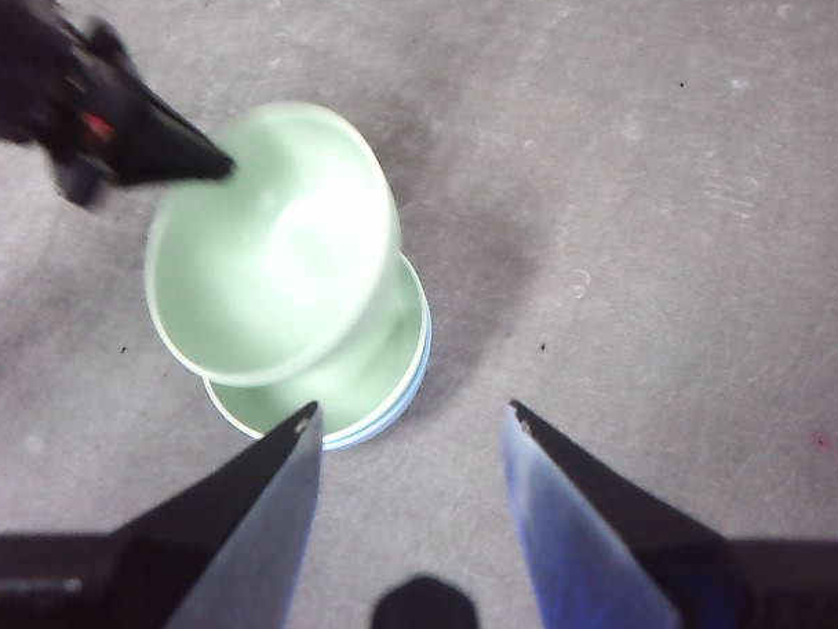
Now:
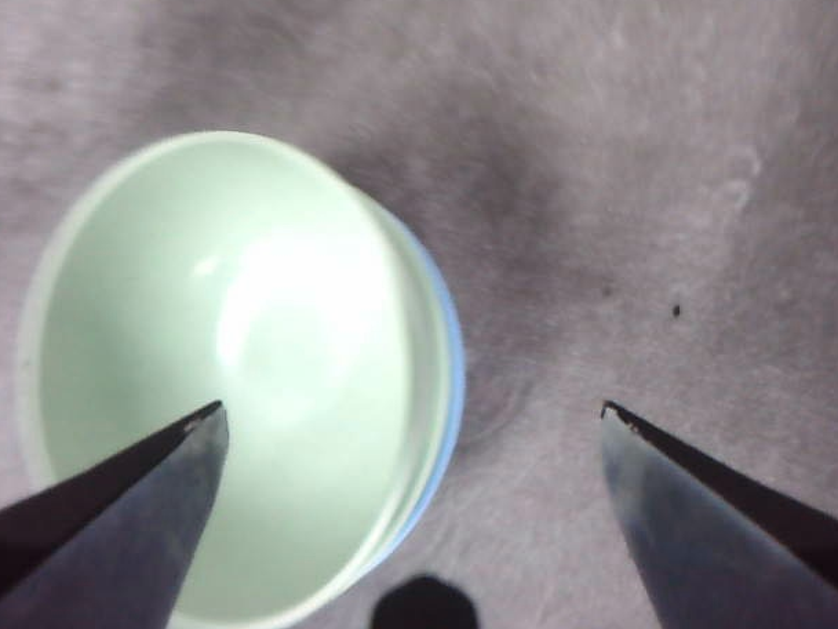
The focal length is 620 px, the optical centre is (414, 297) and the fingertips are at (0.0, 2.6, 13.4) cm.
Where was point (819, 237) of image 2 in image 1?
[616, 316]
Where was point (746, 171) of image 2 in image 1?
[583, 281]
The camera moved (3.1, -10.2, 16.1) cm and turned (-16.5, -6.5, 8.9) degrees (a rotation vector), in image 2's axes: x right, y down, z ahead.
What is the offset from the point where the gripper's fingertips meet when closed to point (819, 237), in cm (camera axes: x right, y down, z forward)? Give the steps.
Same point in image 1: (616, 316)
Lens distortion: small
Corrected for the turn = (616, 316) rotated by (16.5, 6.5, -8.9) degrees = (694, 90)
Disparity in y = 90 - 237 = -147 px
Pixels from centre = 90 - 297 = -207 px
Depth = (focal length · move down - pixels from centre · move ahead) / disparity = (620 · (-10.2) - (-207) · 16.1) / (-147) = (-6324 - (-3332.7)) / (-147) = -2991.3 / (-147) = 20.3 cm
Right of the camera ≈ 13.1 cm
Down from the camera ≈ -1.9 cm
From the fingertips = (right, down, depth) - fingertips = (13.1, -1.9, 20.3) - (0.0, 2.6, 13.4) = (13.1, -4.5, 6.9) cm
Between the fingers? no
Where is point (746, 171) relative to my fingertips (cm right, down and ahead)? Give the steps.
Same point in image 1: (583, 281)
Lens distortion: small
Corrected for the turn = (583, 281) rotated by (16.5, 6.5, -8.9) degrees = (654, 57)
Disparity in y = 57 - 171 = -114 px
Pixels from centre = 57 - 297 = -240 px
Depth = (focal length · move down - pixels from centre · move ahead) / disparity = (620 · (-10.2) - (-240) · 16.1) / (-114) = (-6324 - (-3864)) / (-114) = -2460 / (-114) = 21.6 cm
Right of the camera = (x - centre x) · depth / focal length = (746 - 414) · 21.6 / 620 = 11.6 cm
Down from the camera = (y - centre y) · depth / focal length = (171 - 297) · 21.6 / 620 = -4.4 cm
From the fingertips = (right, down, depth) - fingertips = (11.6, -4.4, 21.6) - (0.0, 2.6, 13.4) = (11.6, -7.0, 8.2) cm
Between the fingers? no
